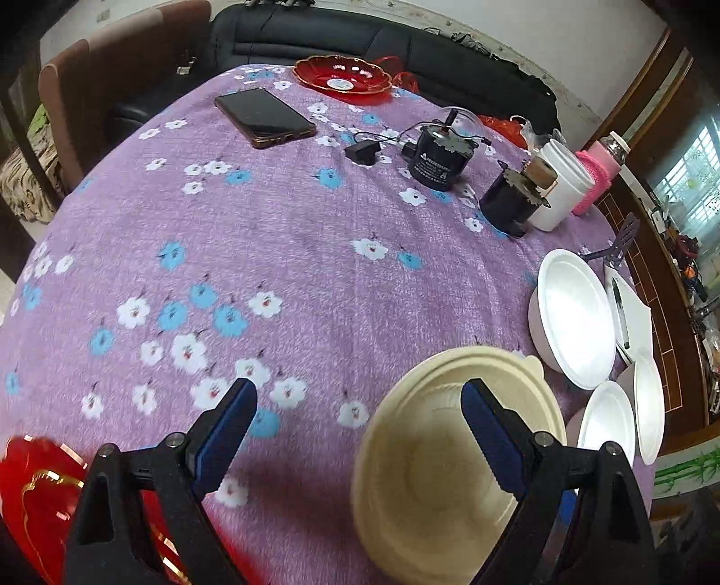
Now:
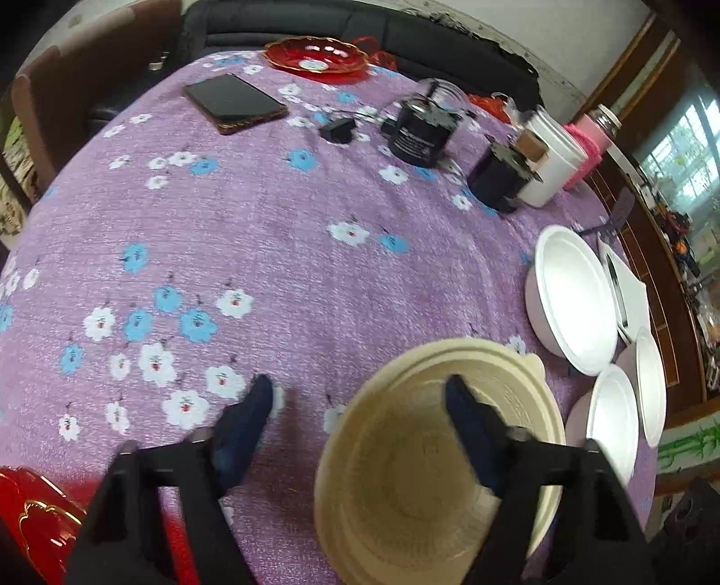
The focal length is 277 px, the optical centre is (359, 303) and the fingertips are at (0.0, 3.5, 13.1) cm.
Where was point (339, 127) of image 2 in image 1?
[363, 149]
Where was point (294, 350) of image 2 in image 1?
[317, 349]
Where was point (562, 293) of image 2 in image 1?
[563, 312]
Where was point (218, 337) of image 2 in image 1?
[248, 333]
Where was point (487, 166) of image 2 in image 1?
[498, 192]
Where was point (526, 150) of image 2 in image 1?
[535, 177]
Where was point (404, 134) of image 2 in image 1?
[423, 159]
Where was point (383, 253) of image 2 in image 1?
[400, 268]
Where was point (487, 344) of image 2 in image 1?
[499, 352]
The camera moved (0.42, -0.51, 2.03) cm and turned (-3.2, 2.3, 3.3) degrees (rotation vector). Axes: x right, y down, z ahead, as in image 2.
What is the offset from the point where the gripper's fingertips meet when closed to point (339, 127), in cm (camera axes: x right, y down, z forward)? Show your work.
In image 1: (363, 149)
Lens distortion: too large to triangulate
Estimated depth ≈ 22.6 cm
Right of the camera ≈ -2.0 cm
Down from the camera ≈ -16.8 cm
From the fingertips = (right, down, depth) - fingertips = (-2.0, -16.8, 22.6) - (0.0, 3.5, 13.1) = (-2.0, -20.3, 9.5) cm
Would closing now pinch that exact spot? no
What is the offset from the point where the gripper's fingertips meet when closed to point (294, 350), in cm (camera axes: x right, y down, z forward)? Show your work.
In image 1: (317, 349)
Lens distortion: small
Without the rotation = (317, 349) rotated by (3.2, -2.3, -3.3) degrees = (308, 336)
Disparity in x = 308 - 294 = 14 px
Pixels from centre = 308 - 359 = -51 px
Depth = (focal length × move right - pixels from centre × move ahead) / disparity = (277 × 0.42 - (-51) × 2.03) / 14 = (116.34 - (-103.53)) / 14 = 219.87 / 14 = 15.7 cm
Right of the camera = (x - centre x) × depth / focal length = (294 - 359) × 15.7 / 277 = -3.7 cm
Down from the camera = (y - centre y) × depth / focal length = (350 - 303) × 15.7 / 277 = 2.7 cm
From the fingertips = (right, down, depth) - fingertips = (-3.7, 2.7, 15.7) - (0.0, 3.5, 13.1) = (-3.7, -0.8, 2.6) cm
Would closing now pinch that exact spot? no
